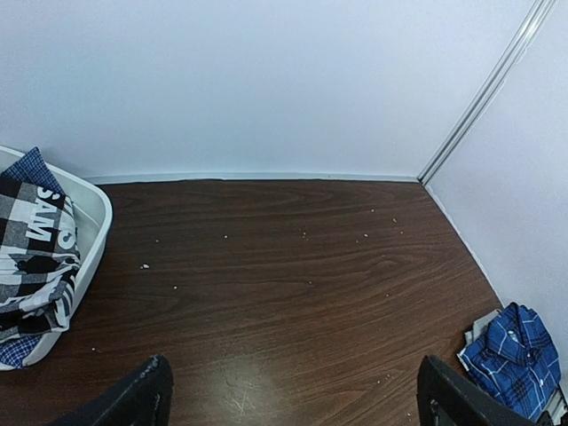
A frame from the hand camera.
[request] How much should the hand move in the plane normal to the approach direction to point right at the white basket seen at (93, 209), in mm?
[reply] The in-plane displacement from the gripper axis to the white basket seen at (93, 209) amounts to 286 millimeters left and 45 millimeters down.
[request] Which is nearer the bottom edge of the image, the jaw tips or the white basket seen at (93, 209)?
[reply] The jaw tips are nearer the bottom of the image than the white basket seen at (93, 209).
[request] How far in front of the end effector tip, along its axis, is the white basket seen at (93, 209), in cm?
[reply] The axial distance from the jaws to the white basket seen at (93, 209) is 27 centimeters.
